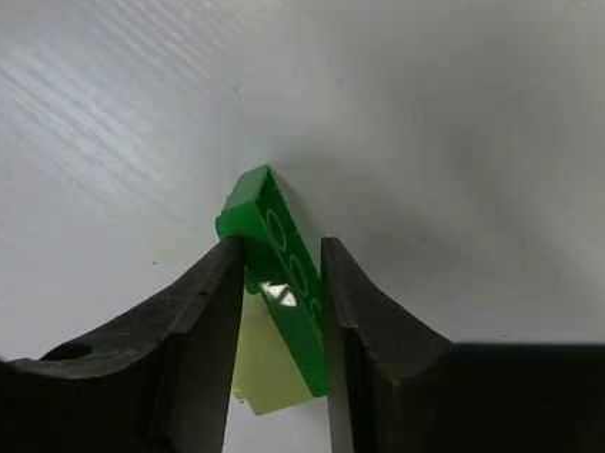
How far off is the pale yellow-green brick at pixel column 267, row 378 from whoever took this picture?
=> 16.3 cm
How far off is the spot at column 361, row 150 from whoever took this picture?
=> 16.7 cm
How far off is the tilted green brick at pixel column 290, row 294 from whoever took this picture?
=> 15.0 cm
